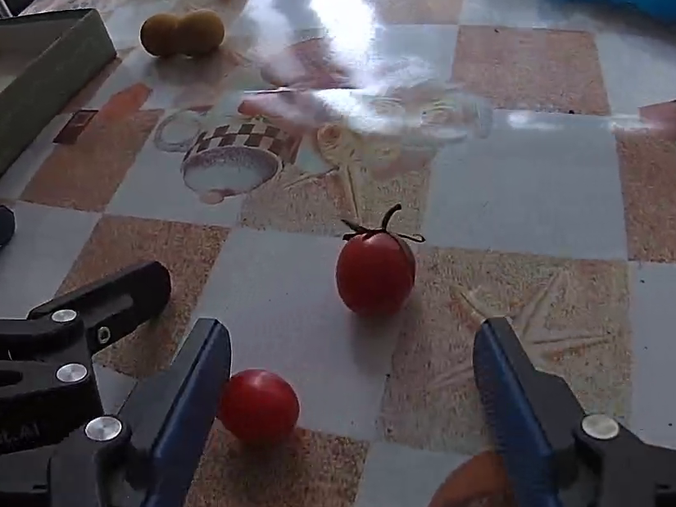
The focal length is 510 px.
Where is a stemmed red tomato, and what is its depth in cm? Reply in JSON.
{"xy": [375, 269], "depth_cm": 13.2}
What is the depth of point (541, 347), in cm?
12.5
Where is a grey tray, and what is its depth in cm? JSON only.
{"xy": [35, 86], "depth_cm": 23.8}
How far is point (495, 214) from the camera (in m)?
0.156
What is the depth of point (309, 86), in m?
0.219
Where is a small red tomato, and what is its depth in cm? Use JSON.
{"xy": [258, 404], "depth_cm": 11.2}
